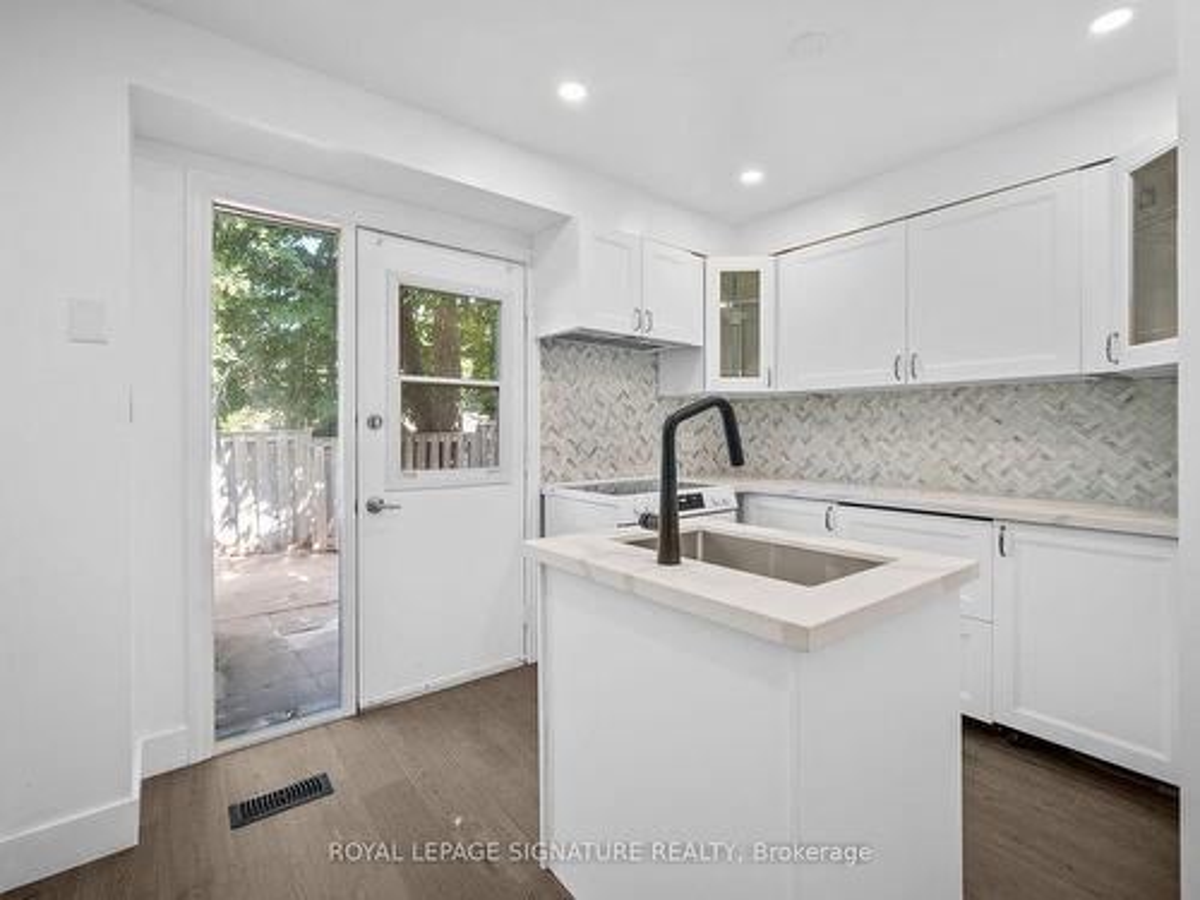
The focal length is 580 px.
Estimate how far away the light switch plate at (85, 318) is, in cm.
167.4
